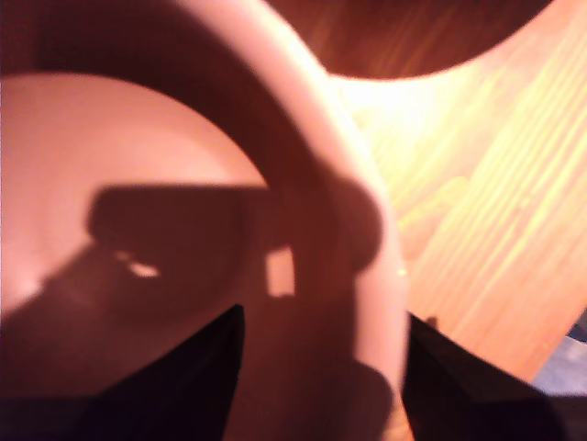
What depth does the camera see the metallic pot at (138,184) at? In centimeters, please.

17.3 cm.

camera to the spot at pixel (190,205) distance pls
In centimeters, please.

17.8 cm.

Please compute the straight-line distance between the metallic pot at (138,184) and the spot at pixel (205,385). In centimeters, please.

10.2 cm.

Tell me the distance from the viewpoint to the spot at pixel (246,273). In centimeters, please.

18.1 cm.

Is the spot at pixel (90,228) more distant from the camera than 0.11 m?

Yep.

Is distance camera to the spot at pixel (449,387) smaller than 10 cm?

Yep.

